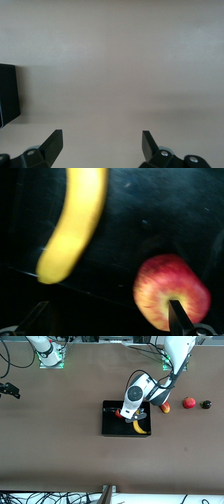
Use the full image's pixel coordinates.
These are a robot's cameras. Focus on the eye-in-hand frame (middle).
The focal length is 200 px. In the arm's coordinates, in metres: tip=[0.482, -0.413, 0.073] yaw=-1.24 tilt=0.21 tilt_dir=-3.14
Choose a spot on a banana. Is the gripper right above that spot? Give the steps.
Banana: at (73, 191)
Spot straight below the gripper: (119, 262)
Offset right in the picture: about -0.037 m
Offset up in the picture: about 0.089 m
Picture right, in the arm's axes = (cos(yaw), sin(yaw)) = (cos(-1.24), sin(-1.24)) = (0.325, -0.946)
Picture up, in the arm's axes = (-sin(yaw), cos(yaw)) = (0.946, 0.325)
Move = offset right * picture right + offset up * picture up = -0.037 * (0.325, -0.946) + 0.089 * (0.946, 0.325) = (0.072, 0.064) m
Goal = tip + move = (0.482, -0.413) + (0.072, 0.064) = (0.554, -0.349) m
Distance to move = sqrt(0.072^2 + 0.064^2) = 0.096 m
Lined up (within 0.02 m)? 0.096 >= 0.02, so no
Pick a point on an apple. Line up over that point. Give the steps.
Apple: at (171, 290)
Spot straight below the gripper: (119, 262)
Offset right in the picture: about 0.052 m
Offset up in the picture: about 0.001 m
Picture right, in the arm's axes = (cos(yaw), sin(yaw)) = (cos(-1.24), sin(-1.24)) = (0.325, -0.946)
Picture up, in the arm's axes = (-sin(yaw), cos(yaw)) = (0.946, 0.325)
Move = offset right * picture right + offset up * picture up = 0.052 * (0.325, -0.946) + 0.001 * (0.946, 0.325) = (0.018, -0.049) m
Goal = tip + move = (0.482, -0.413) + (0.018, -0.049) = (0.500, -0.462) m
Distance to move = sqrt(0.018^2 + (-0.049)^2) = 0.052 m
Lined up before moving (within 0.02 m)? 0.052 >= 0.02, so no
